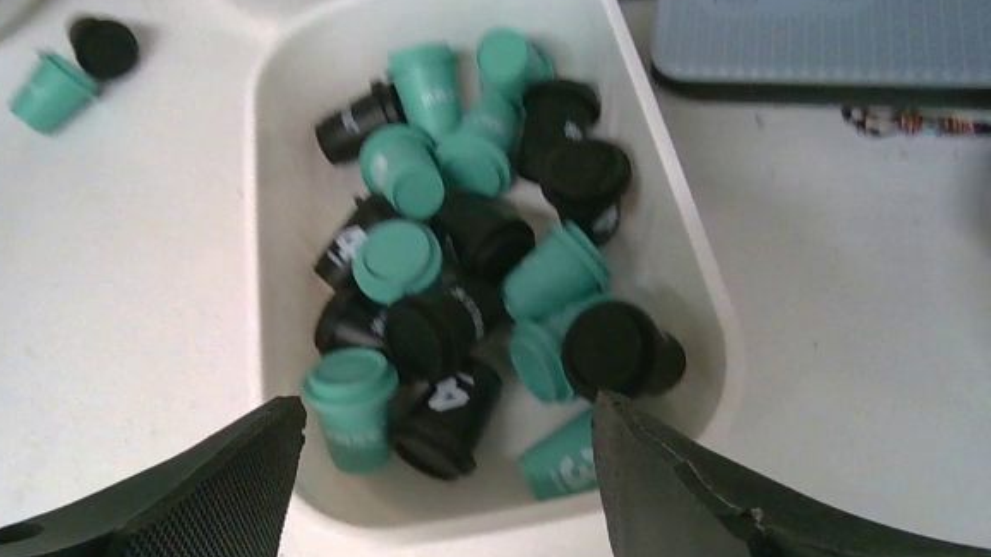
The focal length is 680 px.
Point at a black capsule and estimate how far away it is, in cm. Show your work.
Position in the image: (105, 47)
Opposite edges: (76, 56), (134, 34)
Span in pixels = √((134 - 76)² + (56 - 34)²) = 62 px
True span ≈ 3.5 cm
Distance = focal length × true span / span in pixels = 680 × 3.5 / 62 = 38.4 cm
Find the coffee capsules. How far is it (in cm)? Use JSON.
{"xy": [460, 244], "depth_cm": 27.9}
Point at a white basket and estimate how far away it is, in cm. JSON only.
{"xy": [264, 175], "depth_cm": 28.0}
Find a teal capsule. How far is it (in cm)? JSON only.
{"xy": [54, 89], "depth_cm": 38.3}
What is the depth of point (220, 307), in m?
0.33
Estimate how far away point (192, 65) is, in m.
0.40
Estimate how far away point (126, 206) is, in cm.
36.6
